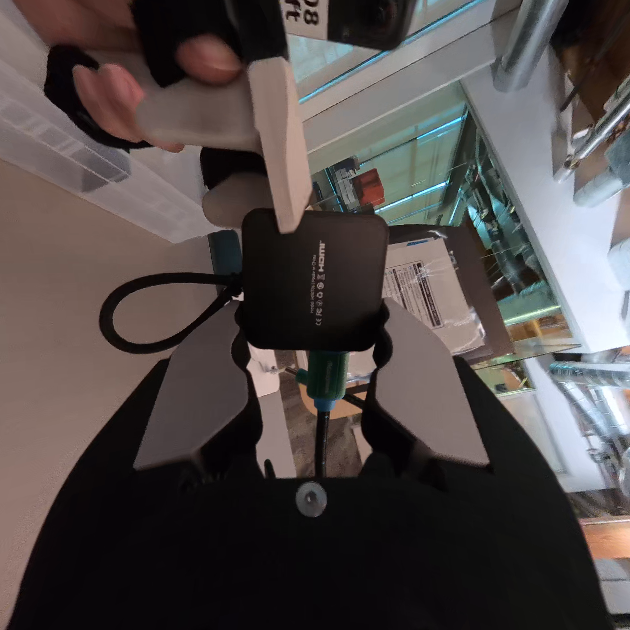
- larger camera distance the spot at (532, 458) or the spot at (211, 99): the spot at (211, 99)
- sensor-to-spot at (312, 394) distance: 12.7 cm
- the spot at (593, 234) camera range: 223.3 cm
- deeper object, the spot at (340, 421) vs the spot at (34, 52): the spot at (340, 421)
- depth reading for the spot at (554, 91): 246.2 cm
